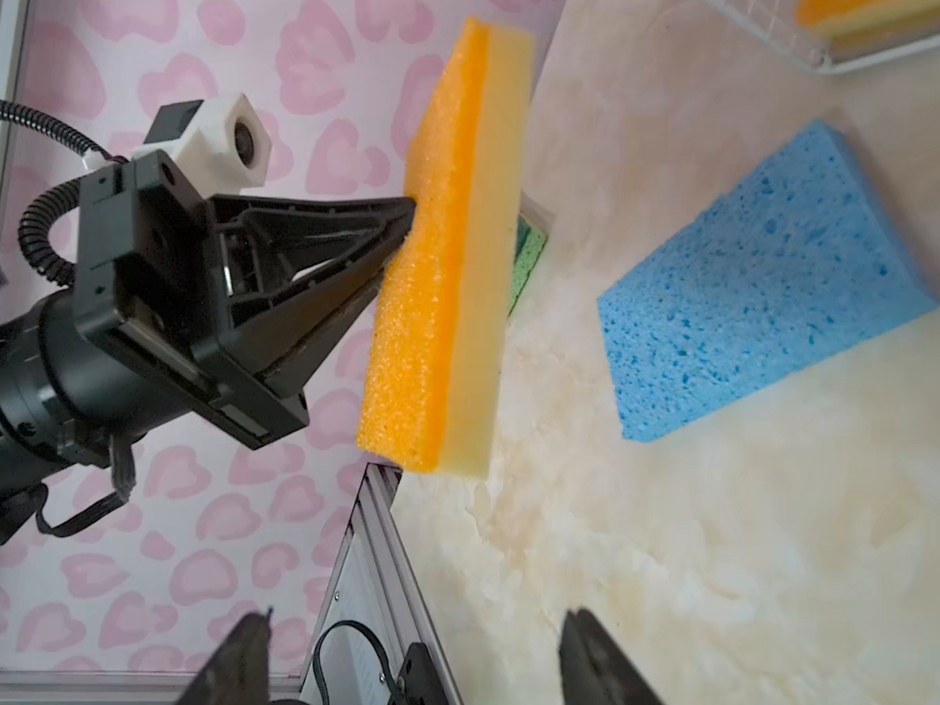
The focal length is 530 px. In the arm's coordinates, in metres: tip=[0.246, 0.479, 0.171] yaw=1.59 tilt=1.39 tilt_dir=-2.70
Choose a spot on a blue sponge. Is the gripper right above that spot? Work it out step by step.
Blue sponge: pixel (788, 274)
Spot straight below the gripper: (933, 682)
Offset right in the picture ≈ 0.025 m (measured parallel to the ground, though from here the point appears left of the landing spot)
Offset up in the picture ≈ 0.118 m
Picture right, in the arm's axes = (cos(yaw), sin(yaw)) = (cos(1.59), sin(1.59)) = (-0.019, 1.000)
Picture up, in the arm's axes = (-sin(yaw), cos(yaw)) = (-1.000, -0.019)
Move = offset right × picture right + offset up × picture up = 0.025 × (-0.019, 1.000) + 0.118 × (-1.000, -0.019) = (-0.118, 0.023) m
New position = tip + move = (0.246, 0.479) + (-0.118, 0.023) = (0.128, 0.502) m
Distance to move = √((-0.118)² + 0.023²) = 0.120 m
Lined up (within 0.02 m)? 0.120 ≥ 0.02, so no
